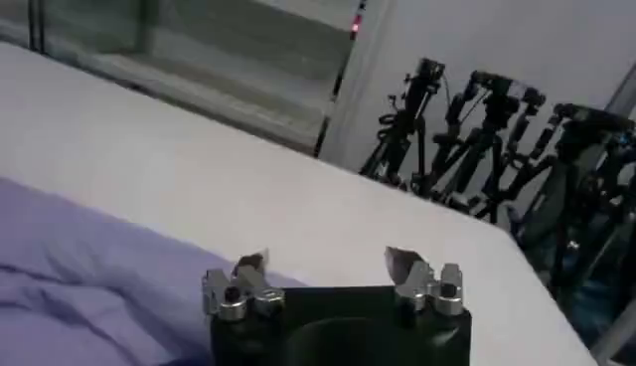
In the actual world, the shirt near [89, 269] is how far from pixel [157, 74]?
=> ~110.7 centimeters
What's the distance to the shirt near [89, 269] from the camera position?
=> ~27.2 centimeters
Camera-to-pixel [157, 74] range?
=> ~118.4 centimeters
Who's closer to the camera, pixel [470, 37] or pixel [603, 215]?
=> pixel [603, 215]
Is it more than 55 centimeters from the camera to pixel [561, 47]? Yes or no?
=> yes
